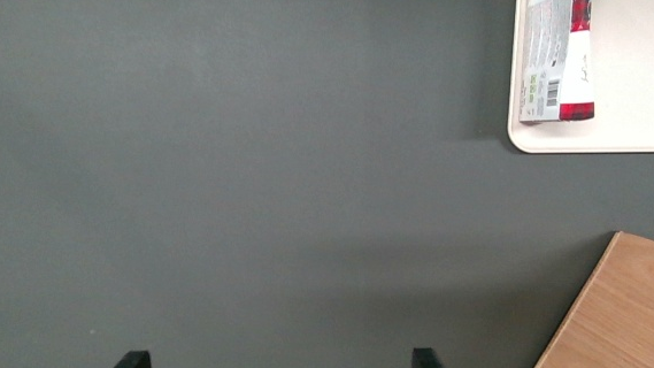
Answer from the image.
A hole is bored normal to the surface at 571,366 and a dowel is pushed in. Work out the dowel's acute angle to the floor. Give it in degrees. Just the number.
1
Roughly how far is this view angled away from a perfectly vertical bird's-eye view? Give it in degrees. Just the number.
8
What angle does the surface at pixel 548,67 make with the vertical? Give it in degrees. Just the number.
4
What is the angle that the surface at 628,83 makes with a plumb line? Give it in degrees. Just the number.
90
